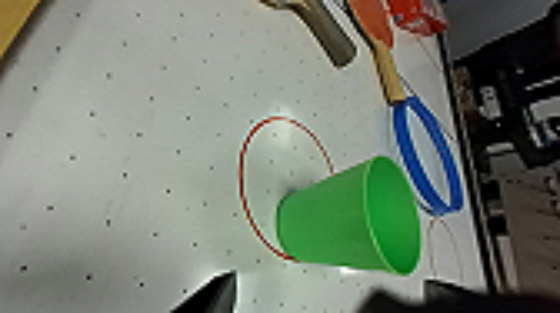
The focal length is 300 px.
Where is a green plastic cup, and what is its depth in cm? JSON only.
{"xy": [348, 221], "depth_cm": 18.0}
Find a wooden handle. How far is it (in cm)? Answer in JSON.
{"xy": [395, 94], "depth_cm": 44.7}
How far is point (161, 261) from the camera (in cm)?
16.7
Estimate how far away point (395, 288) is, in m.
0.332
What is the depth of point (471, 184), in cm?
66.1
